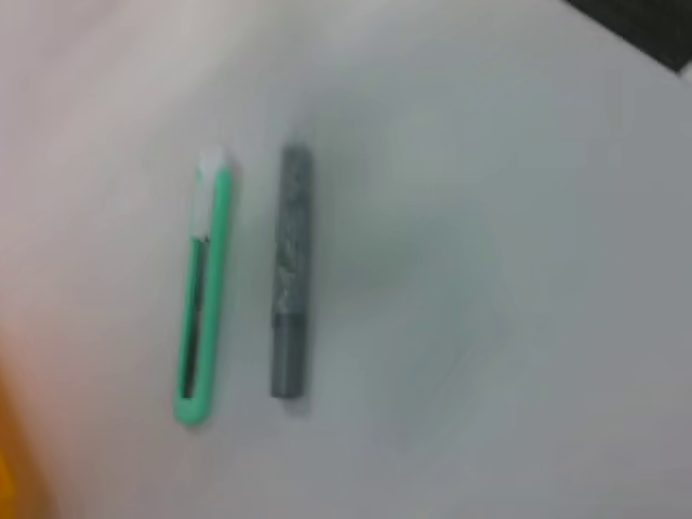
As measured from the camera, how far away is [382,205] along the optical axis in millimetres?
277

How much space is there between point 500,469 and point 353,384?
6.2 cm

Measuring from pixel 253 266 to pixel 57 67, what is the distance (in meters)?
0.181

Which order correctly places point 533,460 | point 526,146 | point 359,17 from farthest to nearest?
point 359,17 > point 526,146 > point 533,460

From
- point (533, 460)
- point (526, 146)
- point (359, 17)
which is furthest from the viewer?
point (359, 17)

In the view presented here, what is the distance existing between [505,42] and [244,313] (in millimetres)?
159

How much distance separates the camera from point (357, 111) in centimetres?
29.5

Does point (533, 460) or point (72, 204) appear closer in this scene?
point (533, 460)

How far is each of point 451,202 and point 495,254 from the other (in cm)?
2.9

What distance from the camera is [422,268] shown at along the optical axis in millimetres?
262

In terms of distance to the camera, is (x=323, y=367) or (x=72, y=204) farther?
(x=72, y=204)

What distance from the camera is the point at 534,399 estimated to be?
0.233 meters

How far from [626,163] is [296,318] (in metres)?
0.138

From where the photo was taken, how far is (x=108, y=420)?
28.9 cm

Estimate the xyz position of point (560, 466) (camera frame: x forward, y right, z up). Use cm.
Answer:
(22.4, 7.5, -6.9)

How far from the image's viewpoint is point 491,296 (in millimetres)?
249

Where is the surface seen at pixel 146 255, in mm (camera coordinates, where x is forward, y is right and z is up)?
(309, -90, 3)

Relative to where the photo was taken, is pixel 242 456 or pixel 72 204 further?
pixel 72 204

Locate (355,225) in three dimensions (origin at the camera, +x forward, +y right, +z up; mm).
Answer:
(278, 7, 16)

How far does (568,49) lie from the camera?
26.9cm

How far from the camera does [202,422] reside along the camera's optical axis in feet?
0.897

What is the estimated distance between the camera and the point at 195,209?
0.298m

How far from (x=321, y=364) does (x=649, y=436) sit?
119mm
